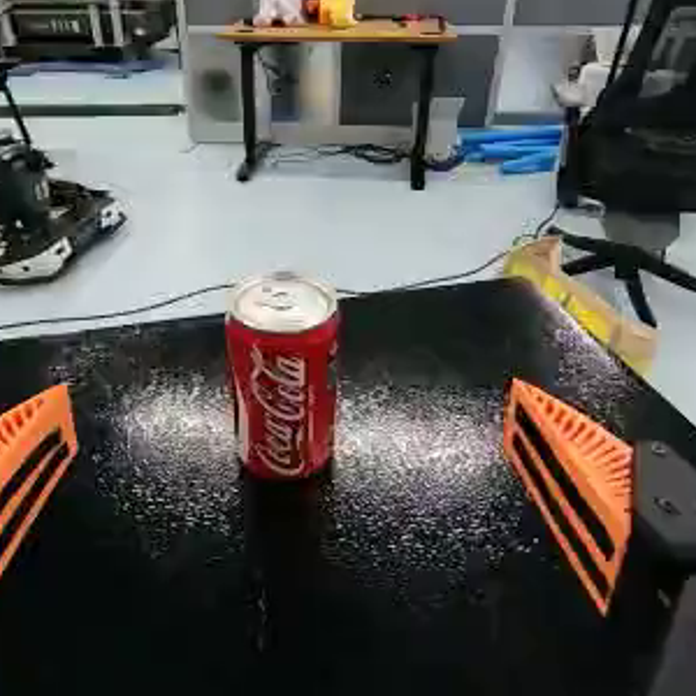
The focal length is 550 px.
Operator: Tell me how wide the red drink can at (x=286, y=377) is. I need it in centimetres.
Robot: For the red drink can at (x=286, y=377), the width is 5.2 centimetres.
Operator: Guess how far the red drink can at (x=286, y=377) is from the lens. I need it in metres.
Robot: The red drink can at (x=286, y=377) is at a depth of 0.267 metres.
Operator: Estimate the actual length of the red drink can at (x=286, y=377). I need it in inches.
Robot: The maximum extent of the red drink can at (x=286, y=377) is roughly 4.4 inches.
